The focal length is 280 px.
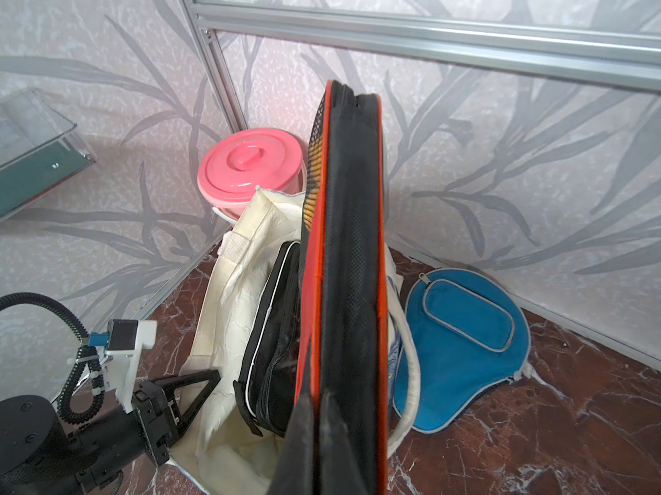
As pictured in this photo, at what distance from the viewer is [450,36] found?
1.034 ft

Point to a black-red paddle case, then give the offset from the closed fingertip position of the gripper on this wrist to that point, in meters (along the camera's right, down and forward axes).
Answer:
(350,257), offset (0.012, -0.048, 0.004)

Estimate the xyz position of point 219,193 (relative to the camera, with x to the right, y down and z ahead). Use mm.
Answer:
(-209, -94, 508)

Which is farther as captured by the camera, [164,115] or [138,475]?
[164,115]

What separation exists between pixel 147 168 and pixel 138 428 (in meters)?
0.47

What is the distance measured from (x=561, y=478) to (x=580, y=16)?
1.708ft

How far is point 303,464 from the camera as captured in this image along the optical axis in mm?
65

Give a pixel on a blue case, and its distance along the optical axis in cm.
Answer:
(463, 338), 47.2 cm

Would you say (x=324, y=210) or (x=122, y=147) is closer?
(x=324, y=210)

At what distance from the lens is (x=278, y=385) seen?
0.36m

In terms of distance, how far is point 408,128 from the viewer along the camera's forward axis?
0.46 meters

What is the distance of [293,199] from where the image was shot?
370 millimetres

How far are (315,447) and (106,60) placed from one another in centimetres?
61.7

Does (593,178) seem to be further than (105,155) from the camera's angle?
No

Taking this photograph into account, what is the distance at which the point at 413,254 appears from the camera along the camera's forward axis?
2.053 ft

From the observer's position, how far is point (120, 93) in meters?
0.47

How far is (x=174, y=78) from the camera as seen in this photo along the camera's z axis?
21.03 inches

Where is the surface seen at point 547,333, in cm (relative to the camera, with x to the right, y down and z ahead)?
(37.3, 13.9, 50.4)

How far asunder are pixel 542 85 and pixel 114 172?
67.8cm
